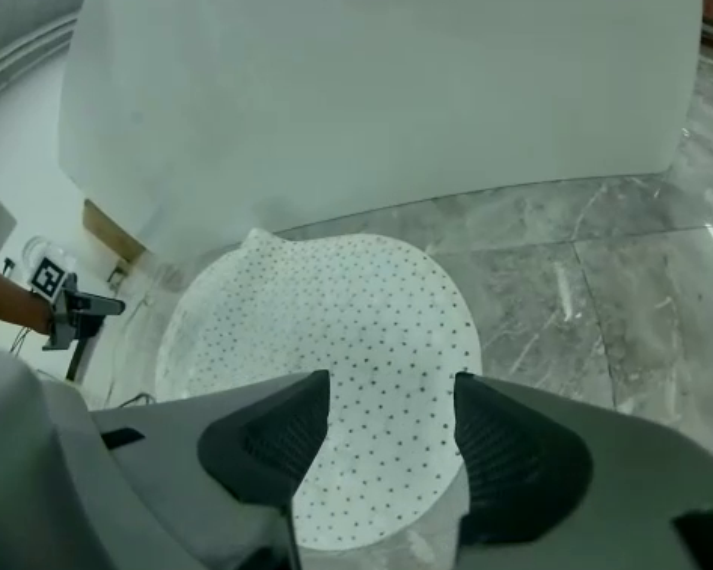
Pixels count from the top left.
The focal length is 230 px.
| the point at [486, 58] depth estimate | 15.8 centimeters |
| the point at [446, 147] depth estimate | 26.0 centimeters |
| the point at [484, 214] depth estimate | 27.8 centimeters |
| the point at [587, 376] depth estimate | 15.4 centimeters |
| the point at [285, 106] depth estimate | 26.5 centimeters |
